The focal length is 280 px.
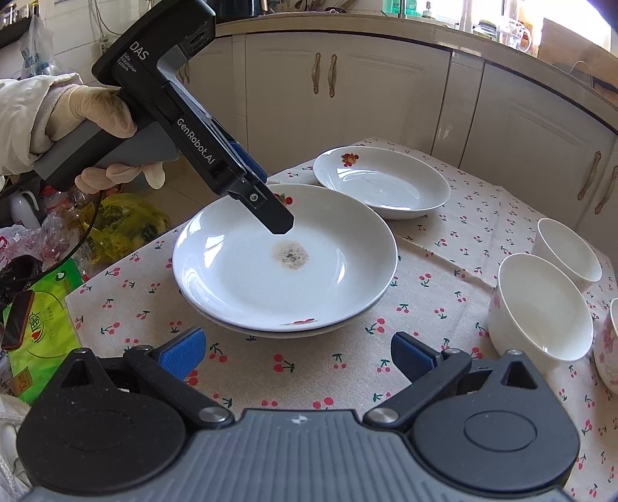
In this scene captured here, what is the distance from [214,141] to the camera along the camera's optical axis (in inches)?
5.23

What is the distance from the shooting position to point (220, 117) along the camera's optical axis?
3.812 feet

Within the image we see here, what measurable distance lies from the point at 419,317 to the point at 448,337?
0.098ft

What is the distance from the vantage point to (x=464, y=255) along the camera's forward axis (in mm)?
283

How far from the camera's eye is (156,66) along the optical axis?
0.411ft

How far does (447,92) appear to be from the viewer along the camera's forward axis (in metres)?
0.557

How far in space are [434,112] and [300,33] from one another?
492 mm

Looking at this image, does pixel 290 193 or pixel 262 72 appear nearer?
pixel 290 193

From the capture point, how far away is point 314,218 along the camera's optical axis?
0.291 meters

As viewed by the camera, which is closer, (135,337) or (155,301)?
(135,337)

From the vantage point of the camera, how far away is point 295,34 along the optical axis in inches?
27.78

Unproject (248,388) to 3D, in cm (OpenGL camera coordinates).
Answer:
(-3.3, -8.2, -17.7)

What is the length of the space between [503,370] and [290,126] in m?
1.037

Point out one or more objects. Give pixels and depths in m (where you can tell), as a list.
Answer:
- green packet (43, 328)
- brown stain (292, 255): 0.261 m
- lone fruit-print plate (382, 182): 0.391 m

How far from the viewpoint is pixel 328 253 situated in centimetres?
26.3

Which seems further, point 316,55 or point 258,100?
point 258,100

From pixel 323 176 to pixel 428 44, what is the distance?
0.545 metres

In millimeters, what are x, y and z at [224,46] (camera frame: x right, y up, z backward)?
(-306, 892, -894)
